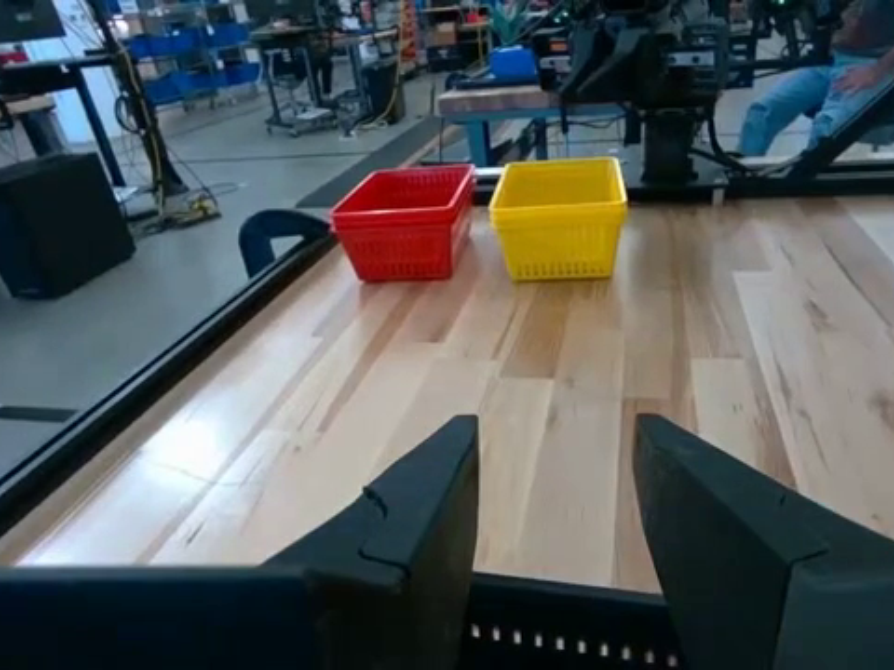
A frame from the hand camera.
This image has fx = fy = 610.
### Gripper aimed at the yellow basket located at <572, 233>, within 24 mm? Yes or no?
No

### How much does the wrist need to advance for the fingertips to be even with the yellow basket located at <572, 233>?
About 41.6 cm

